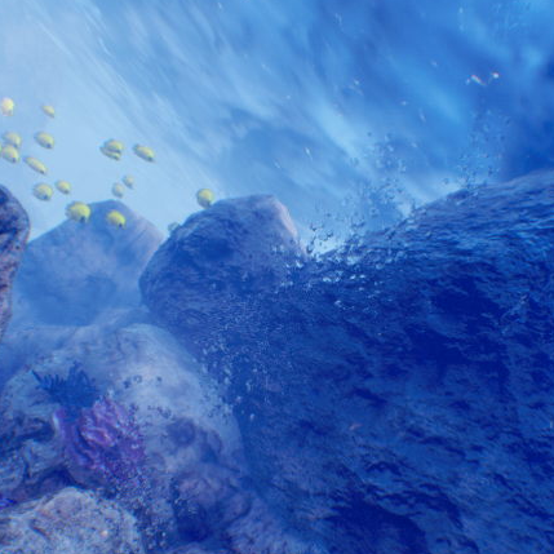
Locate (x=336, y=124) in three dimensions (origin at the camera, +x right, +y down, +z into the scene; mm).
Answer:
(1931, -4722, 13621)

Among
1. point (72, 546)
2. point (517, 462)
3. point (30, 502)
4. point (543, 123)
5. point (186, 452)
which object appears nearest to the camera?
point (72, 546)

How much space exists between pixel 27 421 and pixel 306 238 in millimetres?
20272

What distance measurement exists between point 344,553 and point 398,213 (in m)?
11.7

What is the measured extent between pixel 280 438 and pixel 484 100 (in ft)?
26.2

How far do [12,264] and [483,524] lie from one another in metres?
6.69

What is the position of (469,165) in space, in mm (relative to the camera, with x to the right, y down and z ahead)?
(4872, -2734, 10498)

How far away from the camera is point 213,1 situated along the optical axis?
13752mm

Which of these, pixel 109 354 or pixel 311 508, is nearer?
pixel 311 508

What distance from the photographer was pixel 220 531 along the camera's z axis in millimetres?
5625

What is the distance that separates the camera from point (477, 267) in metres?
6.38

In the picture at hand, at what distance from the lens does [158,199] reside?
6097 centimetres

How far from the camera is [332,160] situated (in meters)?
15.5

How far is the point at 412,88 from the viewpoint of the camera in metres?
10.1

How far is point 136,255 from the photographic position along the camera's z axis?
507 inches

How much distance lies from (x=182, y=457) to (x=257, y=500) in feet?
4.45

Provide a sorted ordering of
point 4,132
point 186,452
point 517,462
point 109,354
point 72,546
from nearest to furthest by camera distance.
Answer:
point 72,546 < point 517,462 < point 186,452 < point 109,354 < point 4,132

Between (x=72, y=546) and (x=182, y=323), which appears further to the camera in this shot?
(x=182, y=323)

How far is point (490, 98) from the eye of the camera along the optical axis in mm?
8706

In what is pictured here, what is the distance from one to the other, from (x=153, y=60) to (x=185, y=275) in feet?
54.3

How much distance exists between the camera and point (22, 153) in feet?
115

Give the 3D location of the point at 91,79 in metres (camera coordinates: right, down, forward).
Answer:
(-13.77, -14.48, 33.81)

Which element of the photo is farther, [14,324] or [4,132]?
[4,132]
